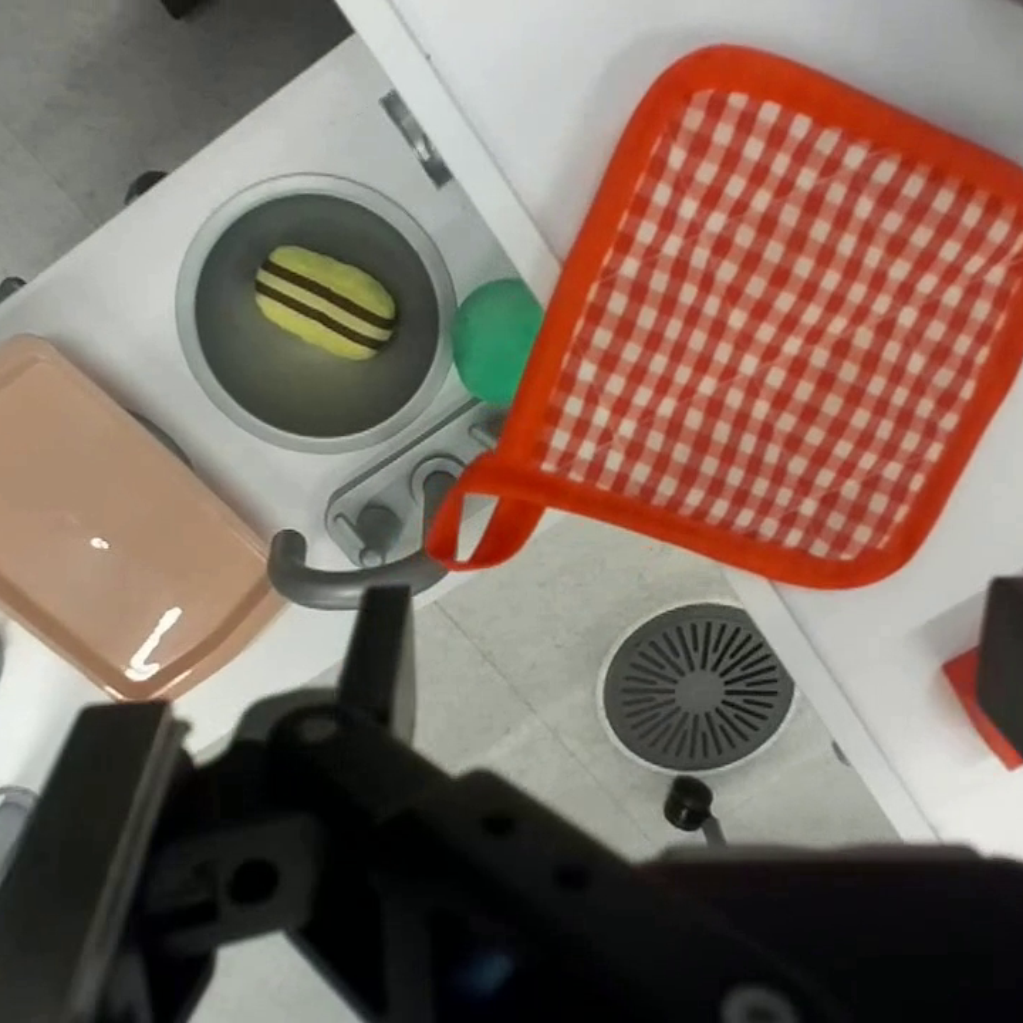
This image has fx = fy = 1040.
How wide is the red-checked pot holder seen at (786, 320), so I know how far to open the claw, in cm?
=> 10cm.
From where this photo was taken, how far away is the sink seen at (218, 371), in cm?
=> 62cm.
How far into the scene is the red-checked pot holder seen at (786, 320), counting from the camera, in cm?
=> 23cm.
